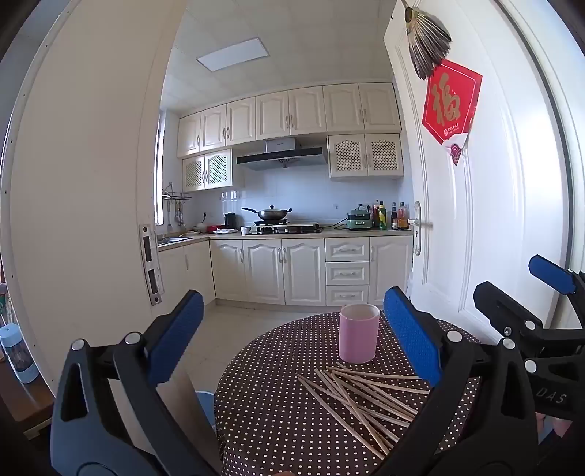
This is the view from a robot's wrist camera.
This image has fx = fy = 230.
Of the brown polka-dot cloth at pixel x=278, y=403 and pixel x=264, y=100, nearest the camera position is the brown polka-dot cloth at pixel x=278, y=403.
Out of pixel x=146, y=314 and the red decoration at pixel x=452, y=106, closest to the camera is pixel x=146, y=314.
Of pixel x=254, y=67 and the pink cup at pixel x=357, y=332, the one sitting further away is pixel x=254, y=67.
From the viewpoint of this photo, the open white door at pixel x=475, y=220 is 19 in away.
Looking at pixel x=441, y=63 and pixel x=328, y=253, the camera sits closer to pixel x=441, y=63.
The distance from the red decoration at pixel x=452, y=106 to the open white door at pixel x=475, y=220 is 13 in.
